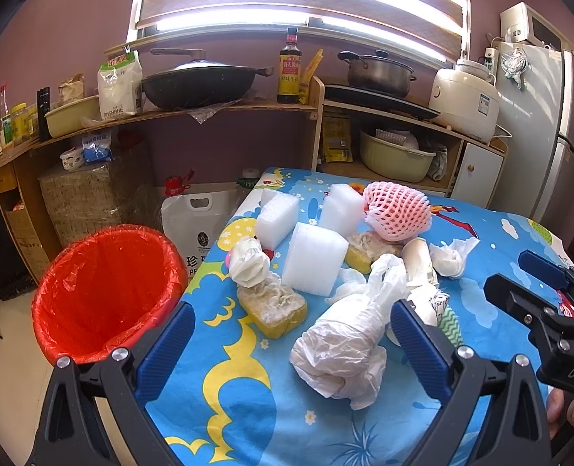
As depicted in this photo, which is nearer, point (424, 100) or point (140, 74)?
point (140, 74)

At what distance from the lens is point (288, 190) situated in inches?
19.29

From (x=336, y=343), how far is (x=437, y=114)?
701 millimetres

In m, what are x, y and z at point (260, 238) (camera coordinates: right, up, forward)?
(-0.035, -0.007, 0.318)

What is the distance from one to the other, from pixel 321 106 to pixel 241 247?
43.5cm

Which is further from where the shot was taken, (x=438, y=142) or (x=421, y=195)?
(x=438, y=142)

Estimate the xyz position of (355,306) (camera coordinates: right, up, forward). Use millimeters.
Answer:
(51, -55, 169)

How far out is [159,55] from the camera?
0.594 metres

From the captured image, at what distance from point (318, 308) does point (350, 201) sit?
14.3 centimetres

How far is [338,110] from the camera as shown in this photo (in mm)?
700

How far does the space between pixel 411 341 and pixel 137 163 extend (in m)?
0.896

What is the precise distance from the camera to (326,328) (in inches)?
6.35

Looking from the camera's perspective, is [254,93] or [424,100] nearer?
[254,93]

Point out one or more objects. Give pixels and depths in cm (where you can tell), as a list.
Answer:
- fridge (545,130)
- sauce bottle (289,66): 55.6 cm
- pink foam net (397,213)
- wok (198,82): 44.2 cm
- pot (379,72): 52.8 cm
- rice cooker (464,99): 51.3 cm

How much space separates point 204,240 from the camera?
0.730 m

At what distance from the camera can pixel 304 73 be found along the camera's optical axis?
59.7cm

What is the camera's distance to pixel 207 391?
0.159m

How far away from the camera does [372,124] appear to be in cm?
74.9
